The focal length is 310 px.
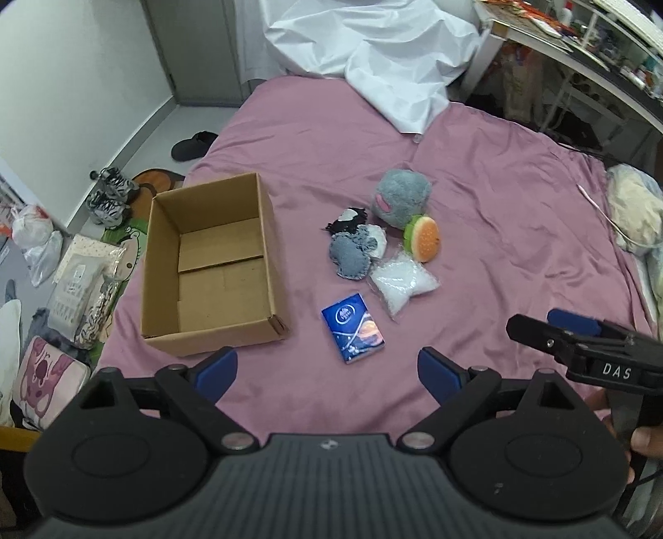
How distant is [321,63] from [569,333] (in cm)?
73.4

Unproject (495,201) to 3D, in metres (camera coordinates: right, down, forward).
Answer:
(0.278, -0.126, 0.448)

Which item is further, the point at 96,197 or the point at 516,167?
the point at 96,197

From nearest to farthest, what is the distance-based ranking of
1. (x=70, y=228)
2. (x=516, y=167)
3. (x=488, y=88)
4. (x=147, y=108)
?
(x=516, y=167) < (x=488, y=88) < (x=70, y=228) < (x=147, y=108)

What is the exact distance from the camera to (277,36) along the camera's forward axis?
1.839ft

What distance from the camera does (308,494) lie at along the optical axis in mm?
45

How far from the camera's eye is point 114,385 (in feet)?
0.237

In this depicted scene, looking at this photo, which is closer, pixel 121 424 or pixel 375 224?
pixel 121 424

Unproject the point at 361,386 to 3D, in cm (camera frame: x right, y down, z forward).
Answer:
(4.0, 12.9, 34.7)

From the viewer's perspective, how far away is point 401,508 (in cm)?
4.1

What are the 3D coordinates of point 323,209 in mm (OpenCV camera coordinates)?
(-7, -102, 458)

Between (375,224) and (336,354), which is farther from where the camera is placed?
(375,224)

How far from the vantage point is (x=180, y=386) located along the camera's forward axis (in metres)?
0.080

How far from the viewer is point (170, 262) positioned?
15.58 inches

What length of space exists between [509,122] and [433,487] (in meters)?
0.746

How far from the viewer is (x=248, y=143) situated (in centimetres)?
53.4

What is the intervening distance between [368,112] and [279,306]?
44.9cm

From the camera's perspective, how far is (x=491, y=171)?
18.88 inches

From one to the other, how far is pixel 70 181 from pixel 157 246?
3.637ft

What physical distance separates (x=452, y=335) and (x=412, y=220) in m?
0.154

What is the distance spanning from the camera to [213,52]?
107.4cm

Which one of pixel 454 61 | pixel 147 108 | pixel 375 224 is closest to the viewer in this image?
pixel 375 224

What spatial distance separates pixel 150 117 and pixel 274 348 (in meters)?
1.521
